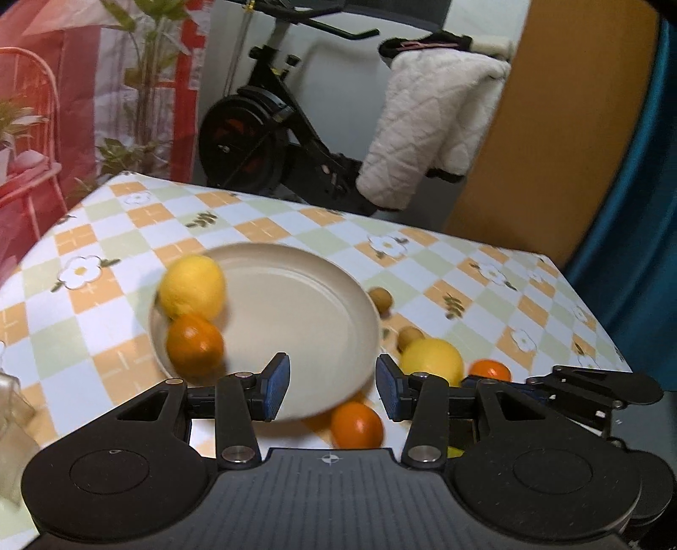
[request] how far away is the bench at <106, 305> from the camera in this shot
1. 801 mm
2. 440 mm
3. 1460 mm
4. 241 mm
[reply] 4
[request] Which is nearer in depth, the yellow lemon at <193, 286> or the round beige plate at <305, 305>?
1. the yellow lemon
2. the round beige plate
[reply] 1
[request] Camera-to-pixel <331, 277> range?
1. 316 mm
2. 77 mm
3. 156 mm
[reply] 1
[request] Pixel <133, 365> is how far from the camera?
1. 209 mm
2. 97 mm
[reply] 1
